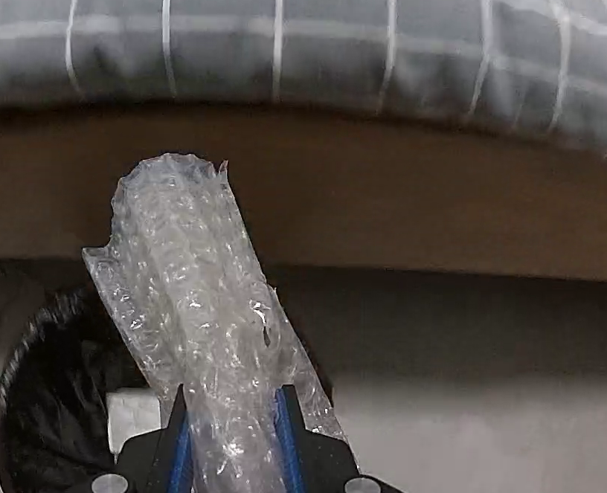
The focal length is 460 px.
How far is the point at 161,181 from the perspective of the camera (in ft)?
0.512

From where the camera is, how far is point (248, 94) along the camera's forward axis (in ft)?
0.687

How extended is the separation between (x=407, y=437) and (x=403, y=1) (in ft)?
1.746

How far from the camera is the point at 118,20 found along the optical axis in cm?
18.0

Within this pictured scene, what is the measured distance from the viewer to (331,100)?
0.212 metres

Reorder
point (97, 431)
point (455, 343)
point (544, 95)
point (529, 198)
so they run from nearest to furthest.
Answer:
point (544, 95) < point (529, 198) < point (97, 431) < point (455, 343)

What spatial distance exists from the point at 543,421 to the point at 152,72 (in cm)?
66.7

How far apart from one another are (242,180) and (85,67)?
5.12 inches

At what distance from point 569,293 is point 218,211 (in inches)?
28.34

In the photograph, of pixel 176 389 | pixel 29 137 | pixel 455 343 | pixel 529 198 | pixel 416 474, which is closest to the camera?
pixel 176 389

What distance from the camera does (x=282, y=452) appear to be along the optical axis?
9.6 cm

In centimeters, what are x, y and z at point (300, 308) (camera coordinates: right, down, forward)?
(-0.3, 8.6, 64.2)

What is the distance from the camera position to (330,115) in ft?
0.788

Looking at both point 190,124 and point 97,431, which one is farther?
point 97,431

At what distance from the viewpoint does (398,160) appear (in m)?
0.272

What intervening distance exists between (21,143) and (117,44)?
0.380ft

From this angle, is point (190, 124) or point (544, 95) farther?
point (190, 124)

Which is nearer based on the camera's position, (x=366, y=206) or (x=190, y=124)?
(x=190, y=124)

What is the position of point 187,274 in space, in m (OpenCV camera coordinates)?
(-0.034, 0.008, 0.133)

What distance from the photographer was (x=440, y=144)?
0.258 metres

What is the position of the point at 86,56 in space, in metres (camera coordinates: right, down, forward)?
(-0.097, -0.091, 0.183)

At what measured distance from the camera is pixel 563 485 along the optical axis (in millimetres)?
535

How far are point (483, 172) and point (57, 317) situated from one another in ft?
1.172
